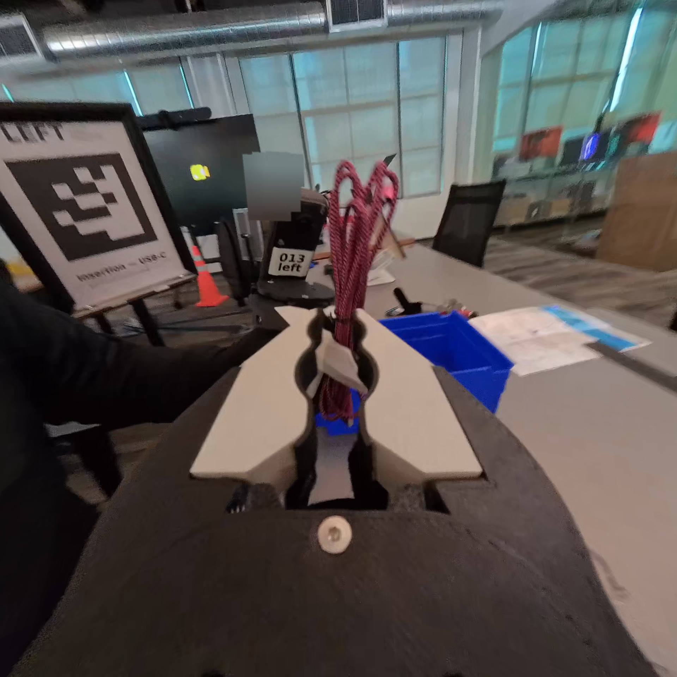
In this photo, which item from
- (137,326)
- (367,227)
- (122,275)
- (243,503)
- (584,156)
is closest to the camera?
(243,503)

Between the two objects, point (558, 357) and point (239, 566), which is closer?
point (239, 566)

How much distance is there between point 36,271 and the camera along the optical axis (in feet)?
1.548

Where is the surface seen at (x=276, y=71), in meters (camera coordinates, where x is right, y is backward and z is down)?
(-0.886, -4.044, -3.798)

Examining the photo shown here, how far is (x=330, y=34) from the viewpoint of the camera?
334.7 centimetres

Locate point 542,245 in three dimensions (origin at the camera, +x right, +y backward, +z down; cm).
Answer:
(275.9, -384.9, -125.4)

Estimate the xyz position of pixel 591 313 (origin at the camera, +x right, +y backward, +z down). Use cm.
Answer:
(61.5, -69.1, -6.0)

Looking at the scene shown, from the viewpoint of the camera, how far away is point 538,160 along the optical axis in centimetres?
443.4

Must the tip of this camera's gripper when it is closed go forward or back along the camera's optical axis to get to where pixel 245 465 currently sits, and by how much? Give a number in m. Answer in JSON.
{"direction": "back", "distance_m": 0.088}

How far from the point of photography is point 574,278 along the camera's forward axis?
2726mm

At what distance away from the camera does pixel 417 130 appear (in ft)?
15.086

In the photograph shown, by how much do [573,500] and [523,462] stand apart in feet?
1.224

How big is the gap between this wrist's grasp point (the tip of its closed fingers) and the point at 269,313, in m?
0.080

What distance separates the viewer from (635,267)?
8.628ft

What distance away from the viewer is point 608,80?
423.1 centimetres

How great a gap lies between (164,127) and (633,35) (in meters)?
6.242

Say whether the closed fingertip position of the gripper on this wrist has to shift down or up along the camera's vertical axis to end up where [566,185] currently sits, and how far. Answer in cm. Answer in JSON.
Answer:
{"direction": "up", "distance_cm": 245.2}

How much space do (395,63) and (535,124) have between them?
234.5 cm

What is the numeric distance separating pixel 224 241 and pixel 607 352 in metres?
2.071

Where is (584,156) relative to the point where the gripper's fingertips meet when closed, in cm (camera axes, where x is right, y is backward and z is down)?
(378.3, -421.8, -278.2)

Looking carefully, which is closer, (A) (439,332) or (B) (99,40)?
(A) (439,332)

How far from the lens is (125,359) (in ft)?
1.170

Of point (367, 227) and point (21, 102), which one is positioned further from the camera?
point (21, 102)

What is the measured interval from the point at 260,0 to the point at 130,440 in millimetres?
5035

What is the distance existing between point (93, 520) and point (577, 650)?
43.8 centimetres

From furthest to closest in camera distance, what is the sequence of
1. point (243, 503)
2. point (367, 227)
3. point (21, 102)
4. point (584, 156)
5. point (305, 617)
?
point (584, 156), point (21, 102), point (367, 227), point (243, 503), point (305, 617)

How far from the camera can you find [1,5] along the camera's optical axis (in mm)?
3028
